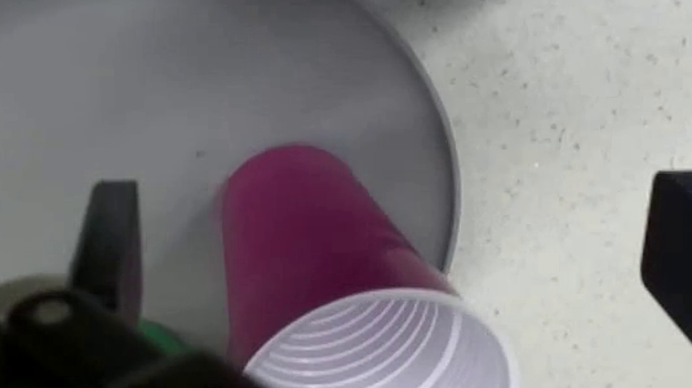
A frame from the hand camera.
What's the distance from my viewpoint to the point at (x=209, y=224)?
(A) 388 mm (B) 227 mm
A
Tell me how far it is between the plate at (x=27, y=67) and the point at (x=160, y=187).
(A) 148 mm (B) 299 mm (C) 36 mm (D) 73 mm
D
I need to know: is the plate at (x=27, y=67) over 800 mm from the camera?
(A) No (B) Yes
A
